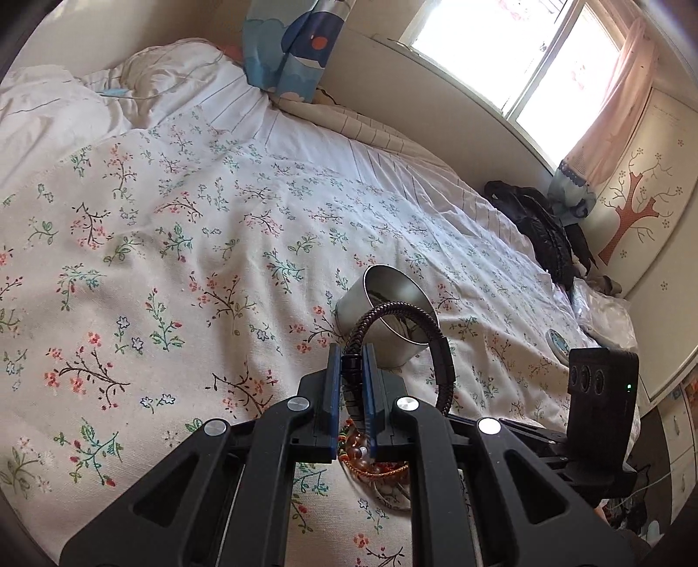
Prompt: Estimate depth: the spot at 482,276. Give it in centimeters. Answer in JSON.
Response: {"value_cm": 48.3}

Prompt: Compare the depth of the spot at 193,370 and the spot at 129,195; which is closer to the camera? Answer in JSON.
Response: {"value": "spot at 193,370"}

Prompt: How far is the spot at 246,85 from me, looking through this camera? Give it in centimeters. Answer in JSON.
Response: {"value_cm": 58.1}

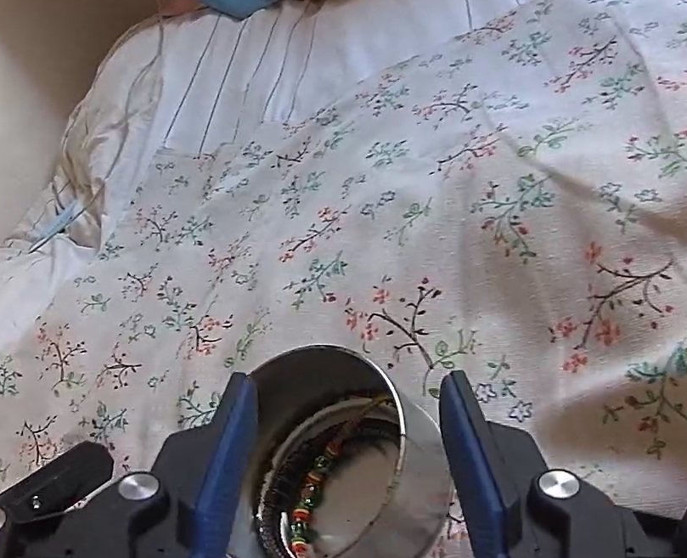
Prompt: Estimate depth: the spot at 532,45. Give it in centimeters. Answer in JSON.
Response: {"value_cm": 36.3}

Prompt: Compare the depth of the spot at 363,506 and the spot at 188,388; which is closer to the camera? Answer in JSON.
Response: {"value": "spot at 363,506"}

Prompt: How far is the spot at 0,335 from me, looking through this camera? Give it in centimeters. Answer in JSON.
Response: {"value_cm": 46.0}

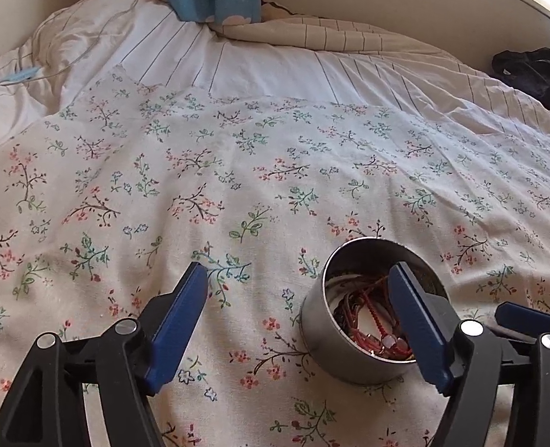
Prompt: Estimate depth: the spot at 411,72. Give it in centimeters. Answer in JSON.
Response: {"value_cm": 63.2}

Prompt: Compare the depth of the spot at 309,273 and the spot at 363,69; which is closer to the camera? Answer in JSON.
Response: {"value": "spot at 309,273"}

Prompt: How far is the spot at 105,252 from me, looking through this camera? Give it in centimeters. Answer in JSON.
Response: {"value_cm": 22.2}

